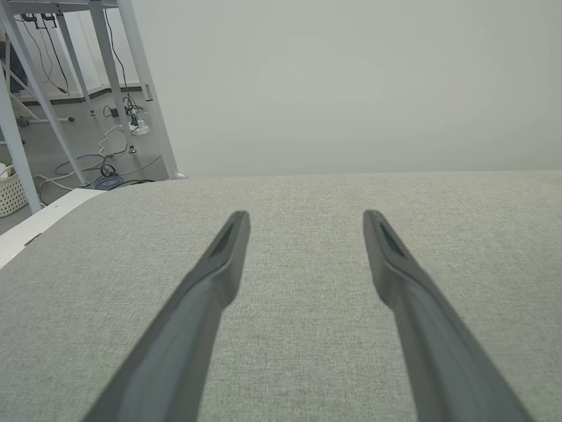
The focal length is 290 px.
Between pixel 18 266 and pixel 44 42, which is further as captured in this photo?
pixel 44 42

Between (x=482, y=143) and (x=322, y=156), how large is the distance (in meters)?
0.36

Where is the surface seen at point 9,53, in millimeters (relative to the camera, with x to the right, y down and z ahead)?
(-1741, -1008, 1772)

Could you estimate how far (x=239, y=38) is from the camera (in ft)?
1.76

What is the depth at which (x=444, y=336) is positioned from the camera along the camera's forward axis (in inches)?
2.33

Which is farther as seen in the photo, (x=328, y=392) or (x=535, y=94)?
(x=535, y=94)

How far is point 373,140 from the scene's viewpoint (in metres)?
0.63

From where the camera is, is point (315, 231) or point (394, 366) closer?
point (394, 366)

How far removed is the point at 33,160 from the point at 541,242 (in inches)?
82.12

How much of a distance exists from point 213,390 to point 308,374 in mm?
62

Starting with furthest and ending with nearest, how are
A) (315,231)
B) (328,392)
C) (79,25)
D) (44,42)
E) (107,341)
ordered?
(79,25)
(44,42)
(315,231)
(107,341)
(328,392)

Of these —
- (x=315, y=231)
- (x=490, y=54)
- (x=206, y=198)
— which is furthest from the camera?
(x=490, y=54)

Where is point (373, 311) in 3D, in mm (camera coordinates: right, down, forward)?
(71, 77, 219)

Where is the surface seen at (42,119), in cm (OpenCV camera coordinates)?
(-181.7, -69.9, 216.3)

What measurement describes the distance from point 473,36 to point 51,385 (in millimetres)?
748

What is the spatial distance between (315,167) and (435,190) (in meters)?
0.35

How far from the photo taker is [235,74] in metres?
0.58

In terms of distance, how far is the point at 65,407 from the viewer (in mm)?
186

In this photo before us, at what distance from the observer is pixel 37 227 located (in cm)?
71.0

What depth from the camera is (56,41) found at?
2.05m

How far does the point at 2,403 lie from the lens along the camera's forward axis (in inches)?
7.51

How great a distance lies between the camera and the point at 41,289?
0.28m

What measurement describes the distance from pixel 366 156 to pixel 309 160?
13.3 cm
